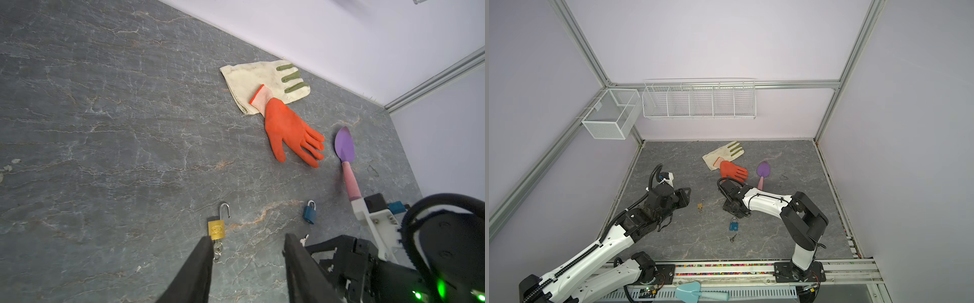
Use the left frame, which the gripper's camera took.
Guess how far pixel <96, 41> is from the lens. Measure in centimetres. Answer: 30.6
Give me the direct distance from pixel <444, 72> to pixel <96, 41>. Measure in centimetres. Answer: 101.5
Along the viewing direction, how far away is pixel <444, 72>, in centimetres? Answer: 59.7
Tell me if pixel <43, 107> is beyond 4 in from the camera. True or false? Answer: true
